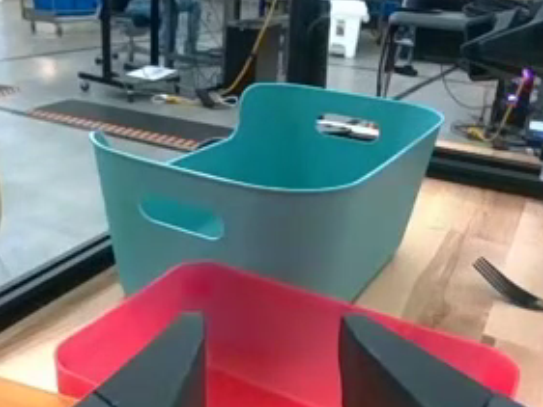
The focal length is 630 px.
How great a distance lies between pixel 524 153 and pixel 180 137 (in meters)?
3.088

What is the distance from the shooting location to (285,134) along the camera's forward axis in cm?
60.7

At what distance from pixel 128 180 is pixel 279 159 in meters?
0.257

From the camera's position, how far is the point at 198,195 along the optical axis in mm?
348

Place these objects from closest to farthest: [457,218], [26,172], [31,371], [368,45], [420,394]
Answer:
1. [420,394]
2. [31,371]
3. [457,218]
4. [26,172]
5. [368,45]

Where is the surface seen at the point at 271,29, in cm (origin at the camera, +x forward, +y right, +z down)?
(434.0, -1.3, -118.3)

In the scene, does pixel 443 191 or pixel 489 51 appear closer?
pixel 489 51

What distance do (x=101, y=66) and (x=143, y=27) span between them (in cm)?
48.9

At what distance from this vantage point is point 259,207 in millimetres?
336

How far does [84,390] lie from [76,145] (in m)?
3.530

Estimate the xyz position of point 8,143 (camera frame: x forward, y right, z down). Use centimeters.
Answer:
(353.6, -153.2, -34.9)

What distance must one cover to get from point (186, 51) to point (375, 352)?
16.553ft

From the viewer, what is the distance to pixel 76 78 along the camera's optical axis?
506.3cm

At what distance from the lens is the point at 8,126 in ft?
12.654

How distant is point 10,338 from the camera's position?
1.268 ft

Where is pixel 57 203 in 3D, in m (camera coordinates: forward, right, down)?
(2.784, -0.981, 0.000)

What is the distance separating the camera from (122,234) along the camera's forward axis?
39.9 cm

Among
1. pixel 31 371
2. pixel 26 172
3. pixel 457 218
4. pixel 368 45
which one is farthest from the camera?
pixel 368 45

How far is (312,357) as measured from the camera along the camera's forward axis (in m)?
0.347

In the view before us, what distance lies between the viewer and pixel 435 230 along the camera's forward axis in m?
0.607

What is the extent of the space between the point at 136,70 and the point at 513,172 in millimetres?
4425

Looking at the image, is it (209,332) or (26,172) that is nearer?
(209,332)

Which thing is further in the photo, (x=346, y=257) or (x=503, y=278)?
(x=503, y=278)
